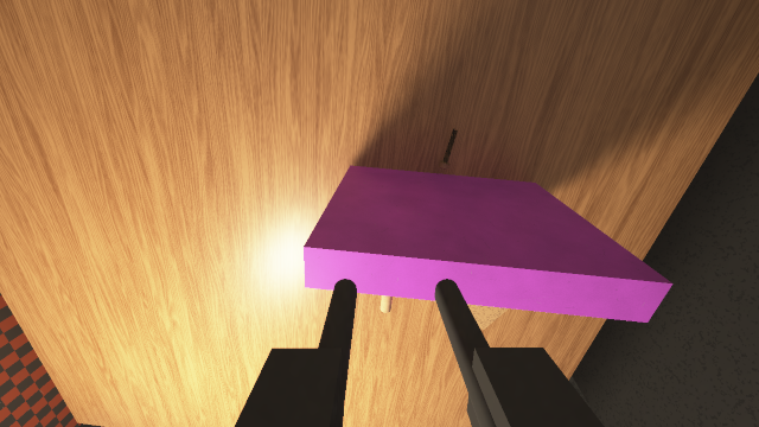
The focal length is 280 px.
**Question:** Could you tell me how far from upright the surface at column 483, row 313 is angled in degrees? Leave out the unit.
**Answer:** 90

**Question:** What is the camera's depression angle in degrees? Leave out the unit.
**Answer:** 65

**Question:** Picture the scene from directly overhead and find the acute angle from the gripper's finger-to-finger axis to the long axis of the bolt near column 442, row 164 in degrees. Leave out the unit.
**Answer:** 78

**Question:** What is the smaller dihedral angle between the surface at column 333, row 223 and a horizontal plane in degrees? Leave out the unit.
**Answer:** 90

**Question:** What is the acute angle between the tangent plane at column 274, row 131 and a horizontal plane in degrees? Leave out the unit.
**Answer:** 0

